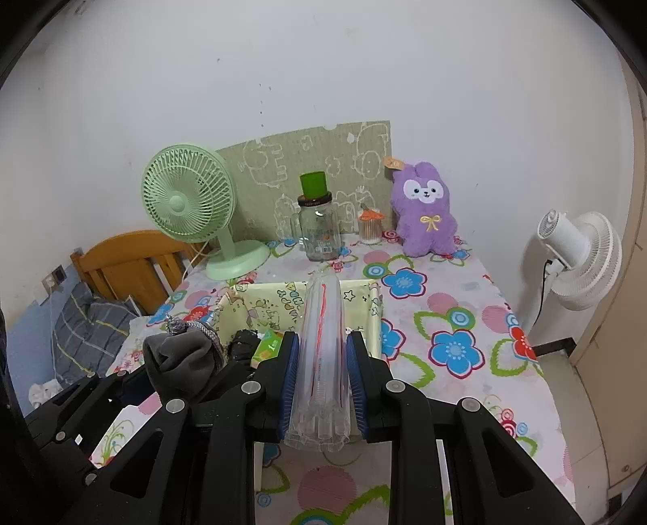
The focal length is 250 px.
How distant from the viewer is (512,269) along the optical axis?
636 mm

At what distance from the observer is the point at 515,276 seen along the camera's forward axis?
0.647 metres

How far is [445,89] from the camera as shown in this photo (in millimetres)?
407

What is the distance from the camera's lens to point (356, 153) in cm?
53.7

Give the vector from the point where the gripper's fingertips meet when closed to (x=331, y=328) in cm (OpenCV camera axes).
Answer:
(0.4, -1.1, -0.9)

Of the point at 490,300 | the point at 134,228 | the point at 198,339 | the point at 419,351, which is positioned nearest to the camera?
the point at 198,339

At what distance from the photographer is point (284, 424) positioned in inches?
2.83

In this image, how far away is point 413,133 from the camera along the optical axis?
0.487 meters

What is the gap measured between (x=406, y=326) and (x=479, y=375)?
0.132 meters

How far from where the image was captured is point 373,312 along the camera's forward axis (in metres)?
0.244

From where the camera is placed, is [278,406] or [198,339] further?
[198,339]

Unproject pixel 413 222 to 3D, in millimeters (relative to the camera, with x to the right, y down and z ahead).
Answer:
(188, -112, 481)

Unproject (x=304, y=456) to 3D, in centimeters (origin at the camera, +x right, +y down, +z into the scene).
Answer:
(-1.8, 18.9, 21.3)

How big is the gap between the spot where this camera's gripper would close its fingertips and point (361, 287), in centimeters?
17.1

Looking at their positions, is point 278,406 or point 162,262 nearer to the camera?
point 278,406

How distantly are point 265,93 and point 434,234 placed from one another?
509 millimetres

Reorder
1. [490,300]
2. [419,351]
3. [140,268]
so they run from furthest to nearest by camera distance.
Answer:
[140,268] → [490,300] → [419,351]

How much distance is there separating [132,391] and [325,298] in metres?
0.126

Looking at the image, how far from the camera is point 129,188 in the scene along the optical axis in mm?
625

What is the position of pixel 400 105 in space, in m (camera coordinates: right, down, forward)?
(0.182, -0.395, 0.454)

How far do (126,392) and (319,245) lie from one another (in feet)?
1.493

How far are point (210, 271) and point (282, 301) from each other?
33.7 centimetres

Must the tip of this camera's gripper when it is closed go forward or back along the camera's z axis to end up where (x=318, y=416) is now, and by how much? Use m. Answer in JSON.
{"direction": "back", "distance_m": 0.039}

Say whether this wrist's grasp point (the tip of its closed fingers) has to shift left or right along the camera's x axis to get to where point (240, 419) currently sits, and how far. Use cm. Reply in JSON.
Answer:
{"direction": "left", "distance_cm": 2.5}

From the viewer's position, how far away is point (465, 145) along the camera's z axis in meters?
0.476

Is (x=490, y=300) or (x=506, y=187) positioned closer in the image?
(x=490, y=300)

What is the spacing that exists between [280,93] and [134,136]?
0.497 metres
